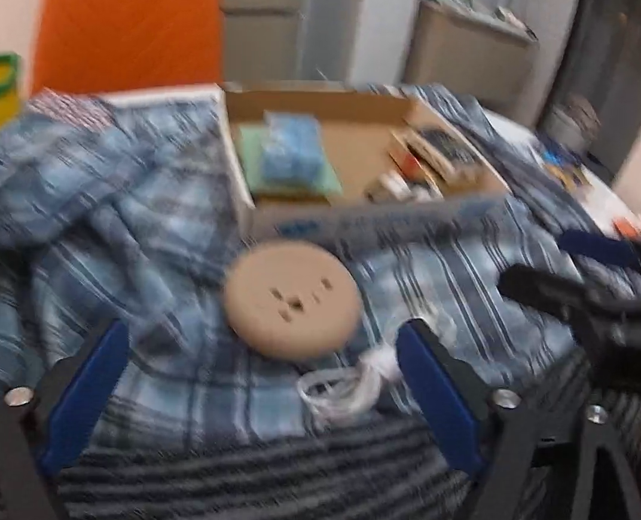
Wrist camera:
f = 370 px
Quick one: the spot at (220, 182) or the spot at (478, 45), which is farther out from the camera?
Answer: The spot at (478, 45).
Quick one: the spot at (323, 80) or the spot at (92, 359), which is farther out from the camera?
Answer: The spot at (323, 80).
Quick one: the spot at (20, 198) or the spot at (387, 469), which is farther out from the camera?
Answer: The spot at (20, 198).
